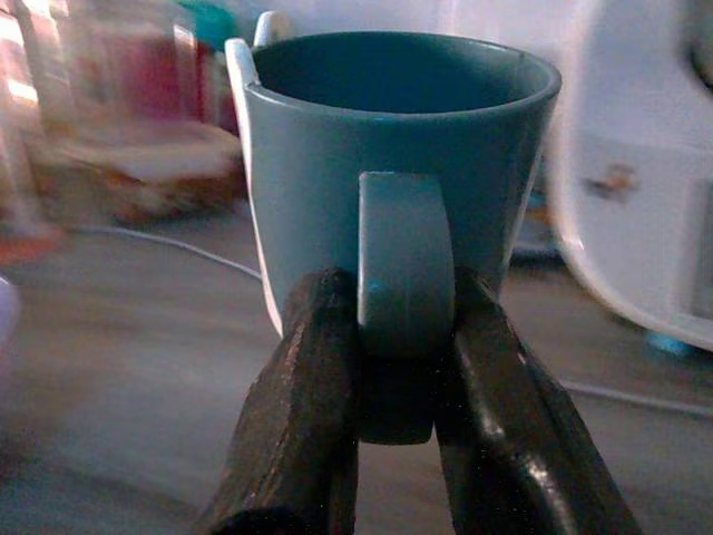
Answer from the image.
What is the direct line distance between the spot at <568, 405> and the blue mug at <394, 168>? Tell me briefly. About 1.9 inches apart.
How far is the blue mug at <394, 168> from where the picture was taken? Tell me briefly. 3.3 inches from the camera.
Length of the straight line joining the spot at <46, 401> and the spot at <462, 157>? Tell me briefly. Around 8.8 inches, point to point.
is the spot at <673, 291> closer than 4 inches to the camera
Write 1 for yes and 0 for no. 0
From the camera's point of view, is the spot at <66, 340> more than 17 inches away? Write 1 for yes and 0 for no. 0
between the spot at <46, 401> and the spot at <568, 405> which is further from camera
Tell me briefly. The spot at <46, 401> is deeper.
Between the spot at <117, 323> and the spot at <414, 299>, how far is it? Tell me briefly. That's roughly 10.1 inches.
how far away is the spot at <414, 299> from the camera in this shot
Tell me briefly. 2.6 inches.
